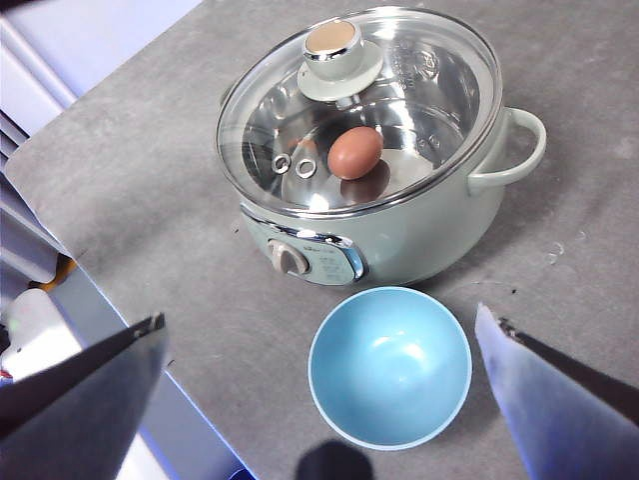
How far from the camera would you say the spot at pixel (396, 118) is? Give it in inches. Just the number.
18.0
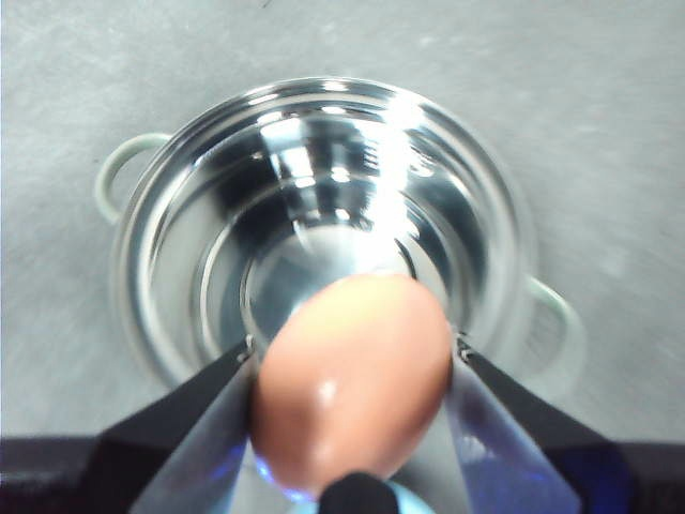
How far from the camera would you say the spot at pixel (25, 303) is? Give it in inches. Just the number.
16.0
